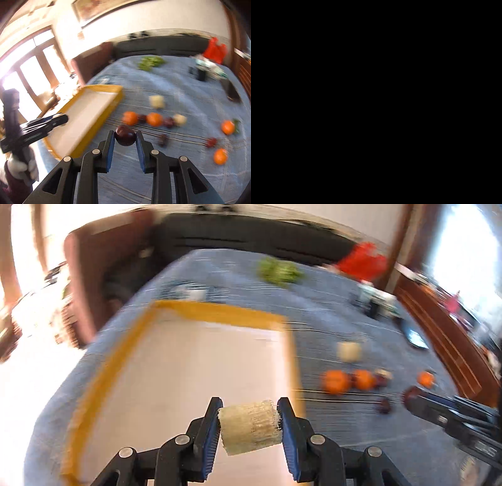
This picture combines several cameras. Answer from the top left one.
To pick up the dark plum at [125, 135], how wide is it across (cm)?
2.8 cm
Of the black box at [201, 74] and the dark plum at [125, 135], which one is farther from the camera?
The black box
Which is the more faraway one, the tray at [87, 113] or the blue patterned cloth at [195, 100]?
The tray
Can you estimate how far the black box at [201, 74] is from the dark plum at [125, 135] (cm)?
39.4 cm
